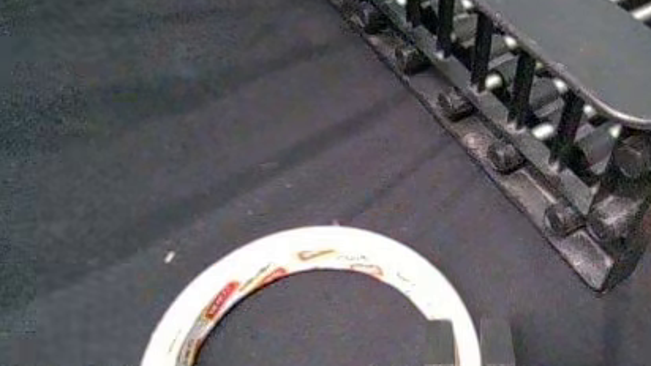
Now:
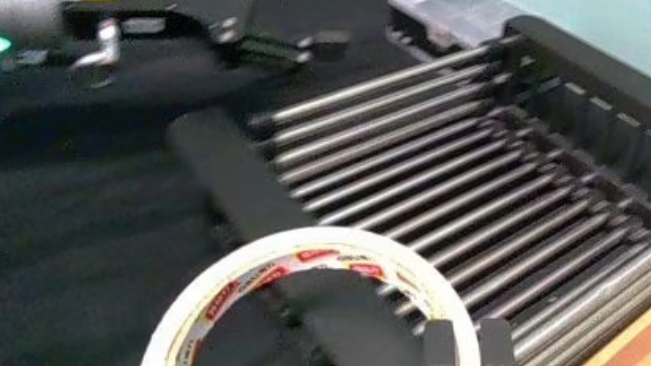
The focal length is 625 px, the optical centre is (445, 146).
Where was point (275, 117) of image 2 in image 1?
out of view
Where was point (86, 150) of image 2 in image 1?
out of view
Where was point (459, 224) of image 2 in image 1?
out of view
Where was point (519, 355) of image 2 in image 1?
out of view
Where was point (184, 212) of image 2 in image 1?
out of view
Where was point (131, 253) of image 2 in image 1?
out of view
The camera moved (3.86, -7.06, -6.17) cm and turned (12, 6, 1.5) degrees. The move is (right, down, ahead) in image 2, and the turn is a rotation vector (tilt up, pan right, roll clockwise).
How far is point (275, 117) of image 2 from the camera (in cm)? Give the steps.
Same point in image 1: out of view, so can't triangulate
Estimated depth ≈ 35.5 cm
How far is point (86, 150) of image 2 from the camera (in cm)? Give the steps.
Same point in image 1: out of view, so can't triangulate
Estimated depth ≈ 43.4 cm
